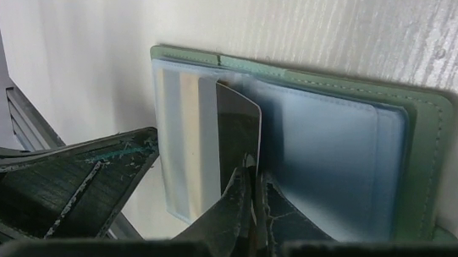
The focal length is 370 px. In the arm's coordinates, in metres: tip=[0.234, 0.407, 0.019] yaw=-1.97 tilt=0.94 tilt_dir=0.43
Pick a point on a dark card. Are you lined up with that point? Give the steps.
Dark card: pixel (240, 125)
Going straight down, the gripper lands at: (276, 164)
Error right in the image: about -0.014 m
Error up in the image: about 0.017 m
Image right, in the arm's axes = (cos(yaw), sin(yaw)) = (cos(-1.97), sin(-1.97)) = (-0.389, -0.921)
Image up, in the arm's axes = (-sin(yaw), cos(yaw)) = (0.921, -0.389)
Move = error right * image right + error up * image up = -0.014 * (-0.389, -0.921) + 0.017 * (0.921, -0.389) = (0.021, 0.006) m
Target = tip + move = (0.234, 0.407) + (0.021, 0.006) = (0.255, 0.413) m
Length of the move = sqrt(0.021^2 + 0.006^2) = 0.022 m
Lined up (within 0.02 m)? 0.022 >= 0.02, so no
